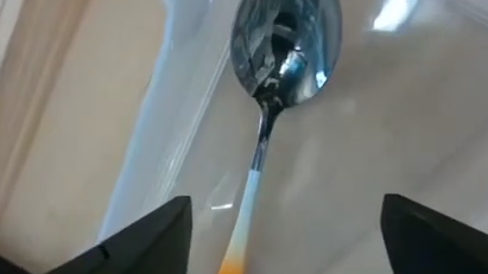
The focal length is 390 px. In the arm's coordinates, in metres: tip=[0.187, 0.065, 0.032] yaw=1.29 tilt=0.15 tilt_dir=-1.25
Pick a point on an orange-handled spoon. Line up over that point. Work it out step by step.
Orange-handled spoon: pixel (267, 121)
Spot straight below the gripper: (294, 140)
Gap right in the image: about -0.009 m
Gap up in the image: about 0.014 m
Image right, in the arm's axes = (cos(yaw), sin(yaw)) = (cos(1.29), sin(1.29)) = (0.277, 0.961)
Image up, in the arm's axes = (-sin(yaw), cos(yaw)) = (-0.961, 0.277)
Move = gap right * image right + gap up * image up = -0.009 * (0.277, 0.961) + 0.014 * (-0.961, 0.277) = (-0.016, -0.005) m
Target = tip + move = (0.187, 0.065) + (-0.016, -0.005) = (0.171, 0.060) m
Distance to move = sqrt((-0.016)^2 + (-0.005)^2) = 0.017 m
Lined up to begin with (within 0.02 m)? 0.017 < 0.02, so yes
